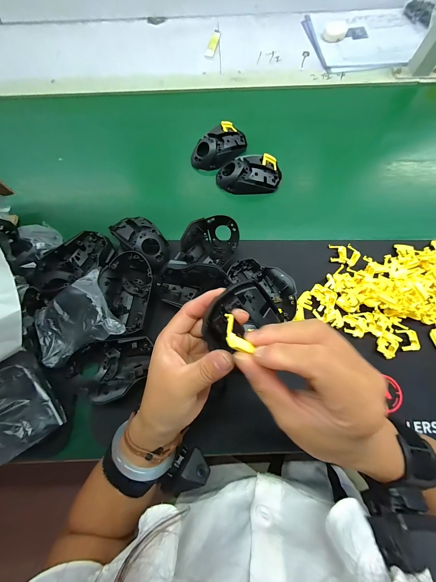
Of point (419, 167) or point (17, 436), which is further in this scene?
point (419, 167)

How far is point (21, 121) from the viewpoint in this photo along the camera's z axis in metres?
0.39

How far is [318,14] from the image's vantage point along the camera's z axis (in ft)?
1.96

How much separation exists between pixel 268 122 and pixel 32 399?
85.8 cm

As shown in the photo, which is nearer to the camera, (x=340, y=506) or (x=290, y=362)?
(x=290, y=362)

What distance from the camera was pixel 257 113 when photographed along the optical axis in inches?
26.09

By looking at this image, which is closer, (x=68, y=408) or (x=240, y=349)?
(x=240, y=349)

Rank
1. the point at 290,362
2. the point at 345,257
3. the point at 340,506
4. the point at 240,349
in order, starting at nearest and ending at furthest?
the point at 290,362, the point at 240,349, the point at 340,506, the point at 345,257

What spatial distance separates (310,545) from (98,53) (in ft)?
3.13

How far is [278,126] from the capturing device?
699 millimetres

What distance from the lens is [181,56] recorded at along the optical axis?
59.6 cm

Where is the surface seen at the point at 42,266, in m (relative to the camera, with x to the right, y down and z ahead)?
(-0.254, -0.036, 0.327)

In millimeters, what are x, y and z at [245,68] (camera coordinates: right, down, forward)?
(65, -525, 532)

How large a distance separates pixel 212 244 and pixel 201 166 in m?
0.18

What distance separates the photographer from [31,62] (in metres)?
0.49

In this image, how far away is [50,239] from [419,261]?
0.57 meters

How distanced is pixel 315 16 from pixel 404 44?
23.4 centimetres

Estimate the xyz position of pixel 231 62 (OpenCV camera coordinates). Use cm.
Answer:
(3.1, -54.4, 53.8)

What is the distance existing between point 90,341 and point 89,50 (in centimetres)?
72.2

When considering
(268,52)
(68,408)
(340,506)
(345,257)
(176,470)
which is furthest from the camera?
(268,52)

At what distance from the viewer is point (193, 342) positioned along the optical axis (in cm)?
20.9

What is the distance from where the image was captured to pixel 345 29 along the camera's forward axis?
21.39 inches

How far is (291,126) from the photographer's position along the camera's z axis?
2.287 ft
